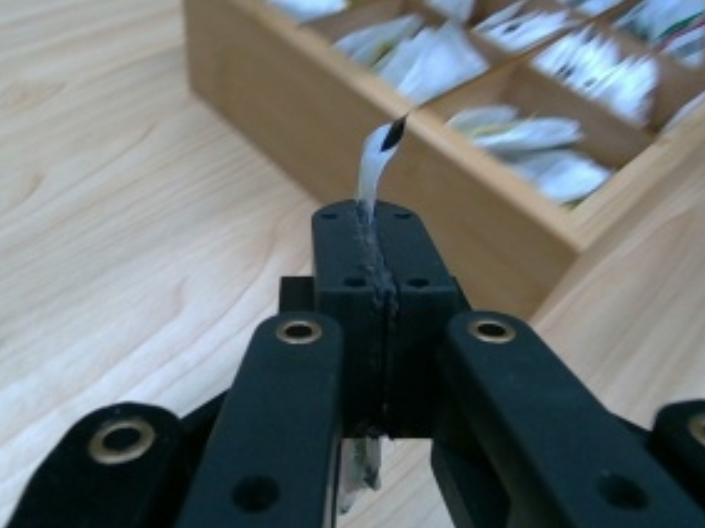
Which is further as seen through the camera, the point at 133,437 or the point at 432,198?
the point at 432,198

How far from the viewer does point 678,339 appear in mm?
255

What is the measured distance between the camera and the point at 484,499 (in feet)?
0.244

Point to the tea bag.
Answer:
(377,160)

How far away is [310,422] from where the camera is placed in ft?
0.200

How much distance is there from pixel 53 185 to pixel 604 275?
271mm

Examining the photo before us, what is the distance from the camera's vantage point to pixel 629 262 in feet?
0.919

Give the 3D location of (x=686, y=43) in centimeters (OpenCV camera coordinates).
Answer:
(18.0, -11.9, 29.9)

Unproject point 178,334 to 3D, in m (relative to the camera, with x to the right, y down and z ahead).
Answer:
(-0.070, 0.028, 0.212)

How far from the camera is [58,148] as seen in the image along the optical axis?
26.6 cm

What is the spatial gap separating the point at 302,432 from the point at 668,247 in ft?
0.953

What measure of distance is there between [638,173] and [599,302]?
7.5 centimetres

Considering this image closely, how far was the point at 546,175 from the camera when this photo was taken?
21.8 centimetres

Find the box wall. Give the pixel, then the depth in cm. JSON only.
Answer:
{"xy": [295, 100], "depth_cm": 24.5}

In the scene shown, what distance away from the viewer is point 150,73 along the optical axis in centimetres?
31.5

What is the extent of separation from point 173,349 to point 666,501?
0.186 metres

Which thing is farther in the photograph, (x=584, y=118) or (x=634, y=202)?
(x=584, y=118)

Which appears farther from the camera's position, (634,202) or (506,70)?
(506,70)

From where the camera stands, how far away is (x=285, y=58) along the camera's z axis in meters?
0.236
